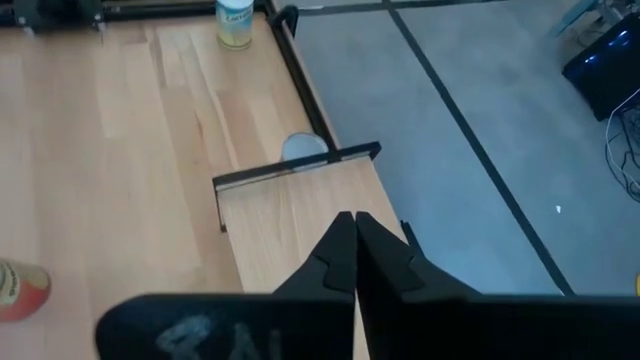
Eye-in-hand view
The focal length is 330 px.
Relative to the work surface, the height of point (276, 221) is 0.146 meters.
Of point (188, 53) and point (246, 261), point (188, 53) is lower.
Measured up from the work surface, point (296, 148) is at 0.094 meters.
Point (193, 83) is 0.000 meters above the work surface.
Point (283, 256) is 0.146 meters above the work surface.
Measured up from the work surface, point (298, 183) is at 0.147 meters.
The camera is 0.497 meters above the work surface.
